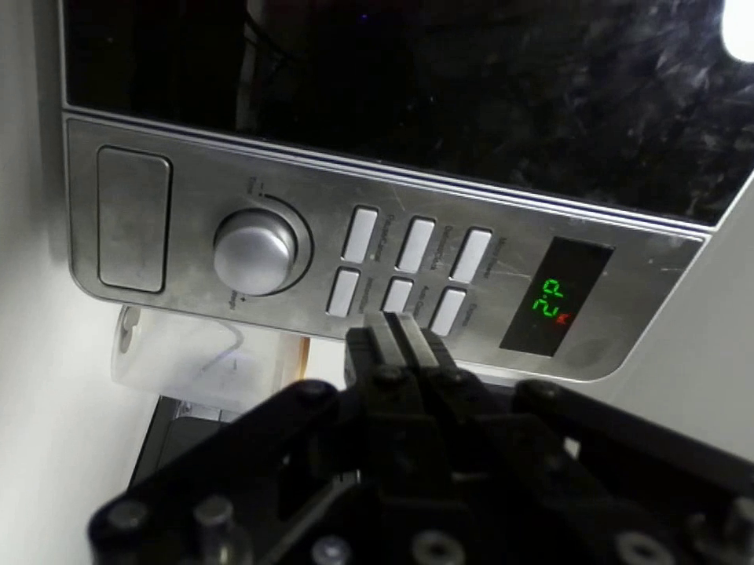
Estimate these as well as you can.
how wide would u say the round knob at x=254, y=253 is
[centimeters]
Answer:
3.0 cm or so.
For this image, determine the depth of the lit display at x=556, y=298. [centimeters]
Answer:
23.0 cm, roughly.
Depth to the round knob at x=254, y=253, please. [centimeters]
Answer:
Somewhere near 21.2 cm.
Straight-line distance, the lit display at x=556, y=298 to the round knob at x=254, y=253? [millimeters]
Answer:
roughly 122 mm
